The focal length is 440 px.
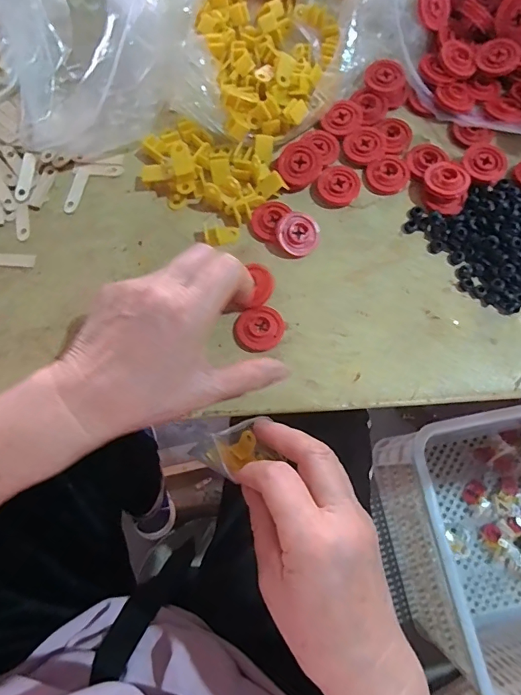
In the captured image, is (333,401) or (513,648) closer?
(333,401)

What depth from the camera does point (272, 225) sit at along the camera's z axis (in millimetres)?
329

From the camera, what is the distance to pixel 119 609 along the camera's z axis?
0.379 meters

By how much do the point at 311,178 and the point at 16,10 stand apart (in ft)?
0.900

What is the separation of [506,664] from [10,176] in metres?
0.992

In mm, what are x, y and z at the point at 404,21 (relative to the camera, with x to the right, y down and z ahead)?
(112, -255, 345)

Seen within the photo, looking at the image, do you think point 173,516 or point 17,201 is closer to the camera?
point 17,201

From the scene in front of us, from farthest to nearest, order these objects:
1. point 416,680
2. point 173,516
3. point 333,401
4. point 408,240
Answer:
1. point 173,516
2. point 408,240
3. point 333,401
4. point 416,680

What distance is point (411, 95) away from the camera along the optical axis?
14.13 inches

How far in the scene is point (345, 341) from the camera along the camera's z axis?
1.020 ft

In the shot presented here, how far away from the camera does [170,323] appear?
0.797 feet

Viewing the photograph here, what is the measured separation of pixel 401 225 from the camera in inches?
13.20

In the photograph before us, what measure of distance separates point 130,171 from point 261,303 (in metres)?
0.157

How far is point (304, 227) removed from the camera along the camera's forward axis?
32.3 cm

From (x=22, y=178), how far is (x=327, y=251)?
0.243 m

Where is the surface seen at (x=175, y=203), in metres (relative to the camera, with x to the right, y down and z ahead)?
(-0.066, -0.111, 0.341)

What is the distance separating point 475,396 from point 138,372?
8.77 inches

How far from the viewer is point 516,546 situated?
36.61 inches

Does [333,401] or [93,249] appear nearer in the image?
[333,401]

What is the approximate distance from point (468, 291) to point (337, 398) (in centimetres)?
12.5

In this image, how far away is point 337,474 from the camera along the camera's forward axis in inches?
9.63

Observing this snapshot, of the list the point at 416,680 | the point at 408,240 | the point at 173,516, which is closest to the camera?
the point at 416,680

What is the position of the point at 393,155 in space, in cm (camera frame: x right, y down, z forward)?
(10.4, -15.0, 34.5)
